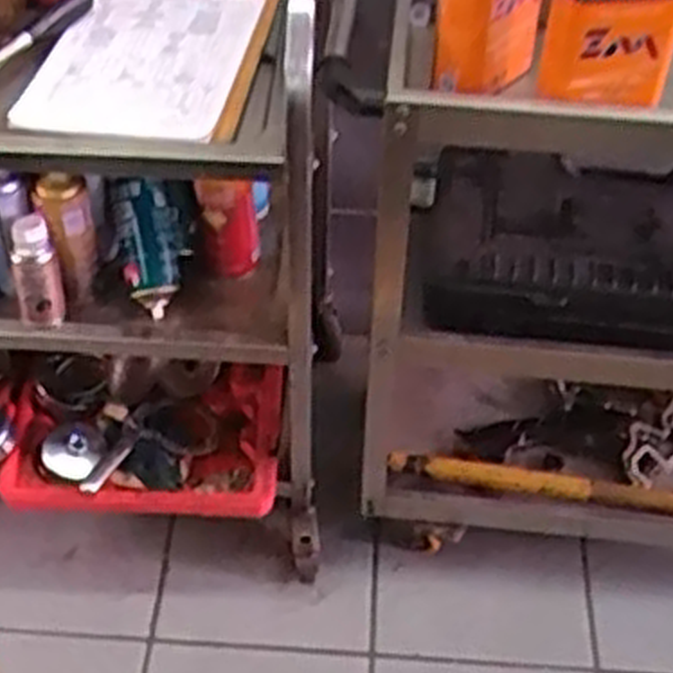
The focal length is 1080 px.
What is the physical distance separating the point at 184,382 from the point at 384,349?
41.1 centimetres

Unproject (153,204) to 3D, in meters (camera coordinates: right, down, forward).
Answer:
(-0.220, -0.159, 1.288)

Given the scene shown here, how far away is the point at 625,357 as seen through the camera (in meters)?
1.248

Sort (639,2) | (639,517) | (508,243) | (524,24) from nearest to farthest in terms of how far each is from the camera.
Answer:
1. (639,2)
2. (524,24)
3. (508,243)
4. (639,517)

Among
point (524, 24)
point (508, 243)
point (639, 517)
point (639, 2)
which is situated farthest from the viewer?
point (639, 517)

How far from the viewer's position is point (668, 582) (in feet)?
5.165

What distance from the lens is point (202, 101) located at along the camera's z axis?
111.4 cm

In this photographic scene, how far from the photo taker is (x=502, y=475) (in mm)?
1523

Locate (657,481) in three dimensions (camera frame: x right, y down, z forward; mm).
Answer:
(470, 212, 1587)

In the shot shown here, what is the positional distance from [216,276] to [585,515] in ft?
2.038

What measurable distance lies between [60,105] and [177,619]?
2.487 feet

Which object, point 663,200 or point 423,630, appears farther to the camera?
point 423,630

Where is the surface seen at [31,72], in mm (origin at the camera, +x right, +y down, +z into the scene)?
(-332, -287, 1163)

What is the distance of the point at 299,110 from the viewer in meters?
1.043

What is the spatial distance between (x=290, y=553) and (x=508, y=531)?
31.8 centimetres

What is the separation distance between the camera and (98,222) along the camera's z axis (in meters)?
1.306

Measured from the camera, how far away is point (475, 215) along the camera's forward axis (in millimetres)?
1300

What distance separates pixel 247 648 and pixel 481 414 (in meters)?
0.502

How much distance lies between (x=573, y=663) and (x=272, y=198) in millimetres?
764

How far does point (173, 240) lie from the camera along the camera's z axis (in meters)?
1.310

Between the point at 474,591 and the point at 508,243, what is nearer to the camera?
the point at 508,243

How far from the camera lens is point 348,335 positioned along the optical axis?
178.6 cm

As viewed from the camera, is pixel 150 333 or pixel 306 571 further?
pixel 306 571
